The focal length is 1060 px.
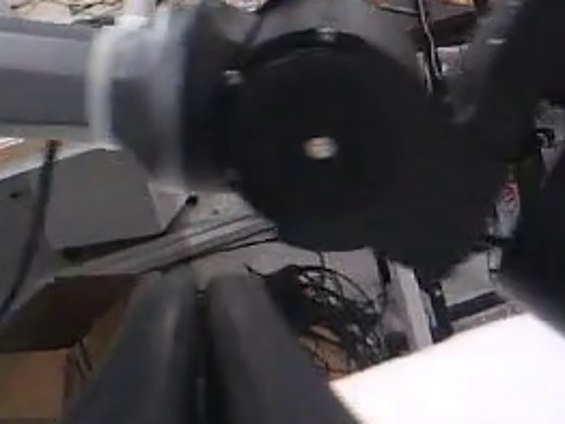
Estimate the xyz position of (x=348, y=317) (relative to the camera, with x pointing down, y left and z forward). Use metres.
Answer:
(0.208, -0.129, 2.182)

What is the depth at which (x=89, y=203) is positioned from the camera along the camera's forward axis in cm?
329.2

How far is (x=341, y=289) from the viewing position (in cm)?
229.3

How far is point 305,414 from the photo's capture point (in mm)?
90

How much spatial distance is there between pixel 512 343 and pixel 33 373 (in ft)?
5.020

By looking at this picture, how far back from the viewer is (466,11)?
7.189 feet

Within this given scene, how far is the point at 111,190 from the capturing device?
3.265m

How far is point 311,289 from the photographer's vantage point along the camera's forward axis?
88.32 inches

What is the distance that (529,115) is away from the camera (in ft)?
0.887

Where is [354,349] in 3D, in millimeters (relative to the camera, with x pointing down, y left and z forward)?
(264, -138, 2130)

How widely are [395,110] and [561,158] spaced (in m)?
0.048

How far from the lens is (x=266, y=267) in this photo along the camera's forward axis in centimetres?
292.5

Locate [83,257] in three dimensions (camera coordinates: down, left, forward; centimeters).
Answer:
(14.4, 62.7, 332.3)

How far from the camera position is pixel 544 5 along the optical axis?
0.850 ft
